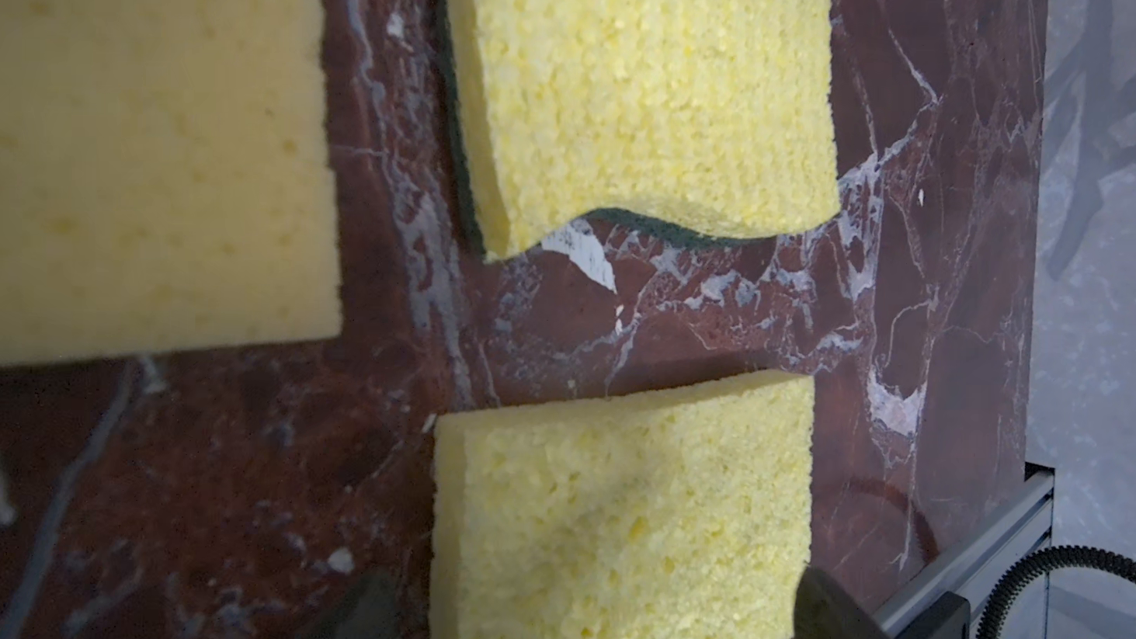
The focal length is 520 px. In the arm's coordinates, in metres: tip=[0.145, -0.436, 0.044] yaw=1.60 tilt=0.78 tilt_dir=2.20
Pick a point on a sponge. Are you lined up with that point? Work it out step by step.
Sponge: at (614, 565)
Going straight down, the gripper lands at: (543, 562)
Offset right in the picture ≈ 0.019 m
Offset up in the picture ≈ -0.008 m
Picture right, in the arm's axes = (cos(yaw), sin(yaw)) = (cos(1.60), sin(1.60)) = (-0.029, 1.000)
Picture up, in the arm's axes = (-sin(yaw), cos(yaw)) = (-1.000, -0.029)
Move = offset right × picture right + offset up × picture up = 0.019 × (-0.029, 1.000) + (-0.008) × (-1.000, -0.029) = (0.007, 0.019) m
Goal = tip + move = (0.145, -0.436) + (0.007, 0.019) = (0.152, -0.417) m
Length of the move = √(0.007² + 0.019²) = 0.02025 m
Lined up (within 0.02 m)? 0.02025 ≥ 0.02, so no
